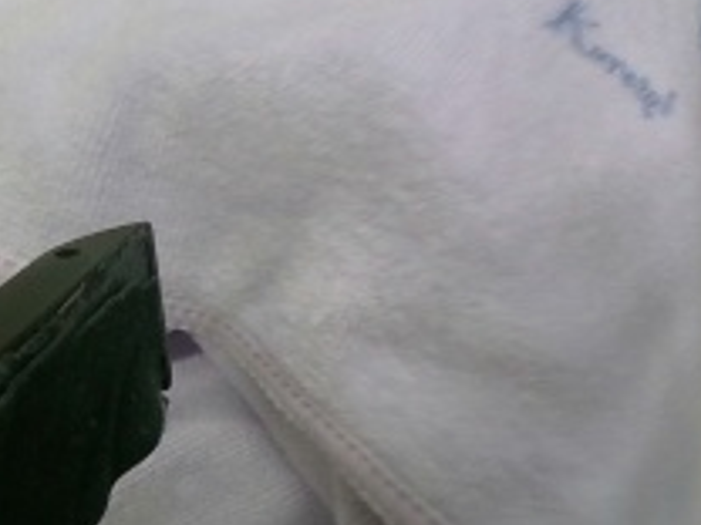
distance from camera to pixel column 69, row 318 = 7.5 centimetres
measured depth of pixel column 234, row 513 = 12.6 centimetres
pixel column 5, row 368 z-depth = 6.7 centimetres
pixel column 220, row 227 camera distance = 10.3 centimetres
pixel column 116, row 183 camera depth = 10.4 centimetres
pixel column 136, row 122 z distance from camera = 10.2 centimetres
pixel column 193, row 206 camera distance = 10.3 centimetres
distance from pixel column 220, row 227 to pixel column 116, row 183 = 1.5 centimetres
